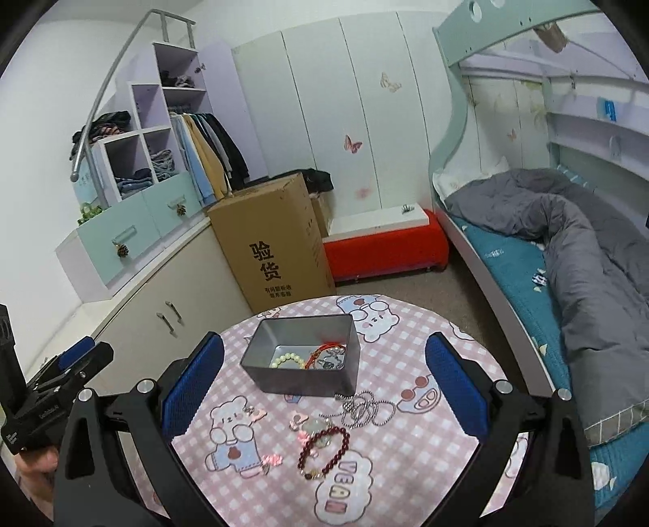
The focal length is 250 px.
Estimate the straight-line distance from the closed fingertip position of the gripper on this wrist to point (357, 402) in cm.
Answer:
21.3

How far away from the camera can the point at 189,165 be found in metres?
1.136

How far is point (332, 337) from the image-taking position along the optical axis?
1.210 feet

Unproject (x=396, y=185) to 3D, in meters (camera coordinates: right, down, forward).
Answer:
(0.503, -0.543, 1.633)

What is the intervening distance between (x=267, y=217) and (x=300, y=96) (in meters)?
0.945

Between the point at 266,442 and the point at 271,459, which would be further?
the point at 266,442

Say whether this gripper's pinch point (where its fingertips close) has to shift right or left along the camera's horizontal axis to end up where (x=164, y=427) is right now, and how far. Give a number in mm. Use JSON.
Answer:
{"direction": "left", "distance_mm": 49}

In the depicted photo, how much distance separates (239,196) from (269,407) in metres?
1.083

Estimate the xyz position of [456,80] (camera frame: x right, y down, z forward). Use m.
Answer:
(0.876, -1.212, 1.149)

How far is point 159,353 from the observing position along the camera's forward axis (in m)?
0.739

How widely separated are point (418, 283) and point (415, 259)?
6.29 inches

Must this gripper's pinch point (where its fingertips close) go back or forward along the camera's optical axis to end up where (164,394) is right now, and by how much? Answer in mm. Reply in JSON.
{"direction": "back", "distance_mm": 69}

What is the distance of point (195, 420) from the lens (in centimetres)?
29.7

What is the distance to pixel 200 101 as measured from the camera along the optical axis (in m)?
1.339

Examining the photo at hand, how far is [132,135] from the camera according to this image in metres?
0.770

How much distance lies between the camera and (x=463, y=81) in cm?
114.6

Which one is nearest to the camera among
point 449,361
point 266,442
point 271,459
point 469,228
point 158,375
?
point 449,361

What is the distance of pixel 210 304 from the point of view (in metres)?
1.096

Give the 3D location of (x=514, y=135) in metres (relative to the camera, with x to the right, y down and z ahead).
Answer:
(1.398, -0.944, 1.249)

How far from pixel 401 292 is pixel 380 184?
749 millimetres

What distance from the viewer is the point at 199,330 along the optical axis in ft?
3.236

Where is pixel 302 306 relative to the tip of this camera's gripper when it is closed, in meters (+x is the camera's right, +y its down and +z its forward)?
(-0.042, 0.047, 0.356)

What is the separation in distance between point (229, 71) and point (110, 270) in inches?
56.88

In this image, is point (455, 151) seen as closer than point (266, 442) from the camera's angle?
No

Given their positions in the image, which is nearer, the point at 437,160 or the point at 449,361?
the point at 449,361

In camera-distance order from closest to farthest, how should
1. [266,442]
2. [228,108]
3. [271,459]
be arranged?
[271,459] < [266,442] < [228,108]

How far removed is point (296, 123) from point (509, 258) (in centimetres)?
147.7
